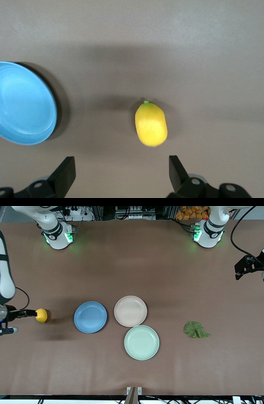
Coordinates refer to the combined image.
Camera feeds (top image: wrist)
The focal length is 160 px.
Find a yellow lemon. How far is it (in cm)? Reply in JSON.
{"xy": [151, 124], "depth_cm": 28.5}
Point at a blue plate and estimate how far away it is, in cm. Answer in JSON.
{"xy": [24, 103], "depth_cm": 36.5}
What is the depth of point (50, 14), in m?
0.30
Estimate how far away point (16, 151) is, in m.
0.43
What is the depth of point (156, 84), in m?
0.32
